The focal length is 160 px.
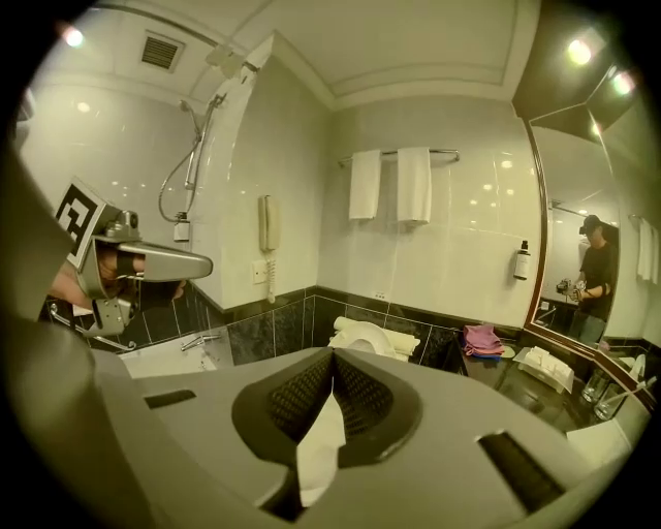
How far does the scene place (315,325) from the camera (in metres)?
1.02

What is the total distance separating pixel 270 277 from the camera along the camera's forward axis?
61.5cm

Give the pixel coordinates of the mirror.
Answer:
(594, 274)

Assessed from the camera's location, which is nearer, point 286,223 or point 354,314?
point 286,223

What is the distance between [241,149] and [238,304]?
57.9 cm

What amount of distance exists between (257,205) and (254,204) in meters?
0.01

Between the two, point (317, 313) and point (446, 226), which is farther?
point (317, 313)

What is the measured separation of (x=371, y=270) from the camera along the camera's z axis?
79.8 centimetres

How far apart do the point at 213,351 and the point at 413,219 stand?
1196 millimetres

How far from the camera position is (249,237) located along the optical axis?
21.44 inches

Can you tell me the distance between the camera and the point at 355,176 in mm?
704

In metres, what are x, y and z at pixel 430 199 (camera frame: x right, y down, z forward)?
(0.401, -0.279, 0.542)

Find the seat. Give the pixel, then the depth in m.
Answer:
[364,336], 0.639 m

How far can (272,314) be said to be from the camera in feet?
2.30

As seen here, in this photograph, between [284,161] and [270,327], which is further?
[270,327]

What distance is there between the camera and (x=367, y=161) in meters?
0.67

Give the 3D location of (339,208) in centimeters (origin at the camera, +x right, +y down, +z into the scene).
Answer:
(4.3, -34.5, 85.7)

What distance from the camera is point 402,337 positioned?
68.8cm

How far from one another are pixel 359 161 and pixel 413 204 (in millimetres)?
354
